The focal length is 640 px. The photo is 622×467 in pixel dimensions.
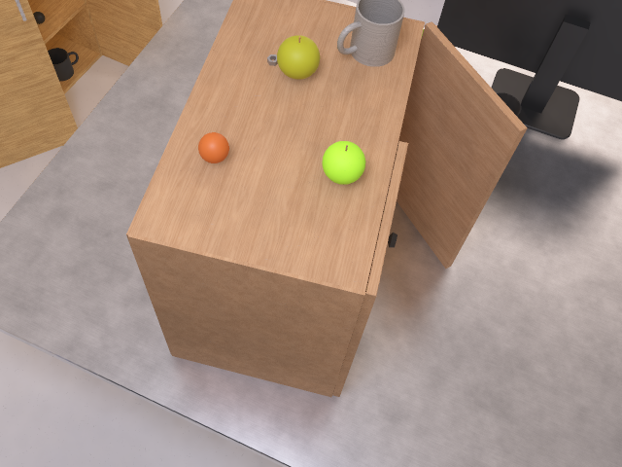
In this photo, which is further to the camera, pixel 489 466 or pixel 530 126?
pixel 530 126

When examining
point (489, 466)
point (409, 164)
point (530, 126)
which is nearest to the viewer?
point (489, 466)

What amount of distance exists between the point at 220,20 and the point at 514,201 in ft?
2.94

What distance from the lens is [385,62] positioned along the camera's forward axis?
3.328 feet

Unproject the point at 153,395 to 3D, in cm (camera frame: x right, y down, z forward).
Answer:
(-29.5, 30.3, 119.6)

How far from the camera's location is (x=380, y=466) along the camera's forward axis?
1158 mm

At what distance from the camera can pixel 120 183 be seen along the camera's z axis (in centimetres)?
142.6

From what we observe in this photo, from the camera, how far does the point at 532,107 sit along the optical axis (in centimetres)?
159.3

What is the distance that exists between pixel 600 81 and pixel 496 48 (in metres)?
0.25

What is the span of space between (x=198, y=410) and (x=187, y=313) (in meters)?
0.26

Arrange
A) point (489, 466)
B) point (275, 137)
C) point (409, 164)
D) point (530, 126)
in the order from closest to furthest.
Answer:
point (275, 137), point (489, 466), point (409, 164), point (530, 126)

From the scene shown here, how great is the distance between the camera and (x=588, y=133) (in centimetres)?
158.7

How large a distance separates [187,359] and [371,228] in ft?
1.80

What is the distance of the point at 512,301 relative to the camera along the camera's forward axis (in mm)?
1342

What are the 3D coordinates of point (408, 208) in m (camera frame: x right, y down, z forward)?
(0.215, -0.055, 1.407)

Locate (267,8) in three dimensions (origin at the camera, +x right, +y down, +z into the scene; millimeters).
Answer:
(-72, -376, 1067)

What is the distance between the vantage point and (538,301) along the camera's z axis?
1.34m

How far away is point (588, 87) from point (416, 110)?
0.56m

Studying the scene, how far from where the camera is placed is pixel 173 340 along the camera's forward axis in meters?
1.15

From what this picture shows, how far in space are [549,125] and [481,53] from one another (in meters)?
0.24

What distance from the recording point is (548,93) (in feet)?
5.05
